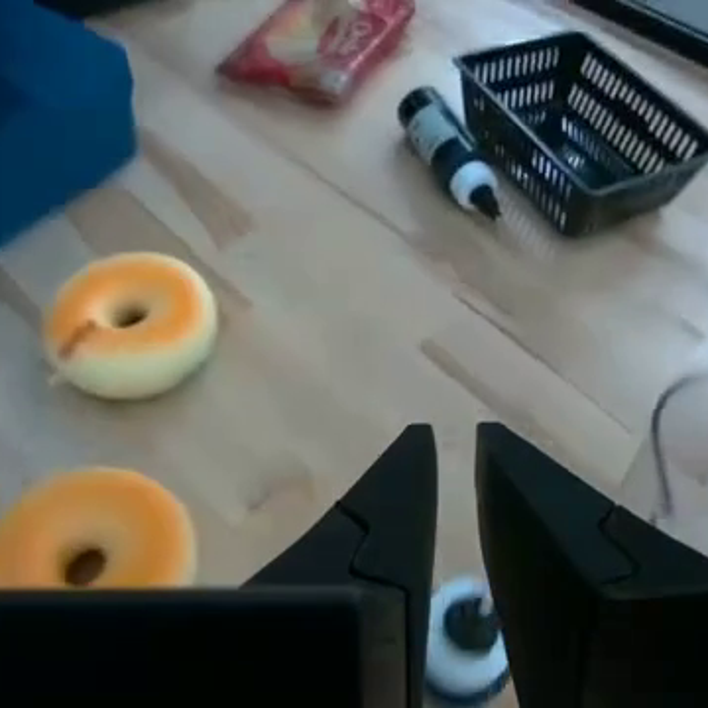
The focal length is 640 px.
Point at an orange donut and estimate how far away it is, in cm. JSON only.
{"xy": [93, 531], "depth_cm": 25.1}
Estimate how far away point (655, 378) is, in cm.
35.1
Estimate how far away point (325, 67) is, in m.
0.47
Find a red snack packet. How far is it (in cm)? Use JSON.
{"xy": [321, 40], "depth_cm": 49.4}
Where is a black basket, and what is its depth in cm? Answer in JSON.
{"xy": [592, 140], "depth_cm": 46.9}
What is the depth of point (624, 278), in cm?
39.4
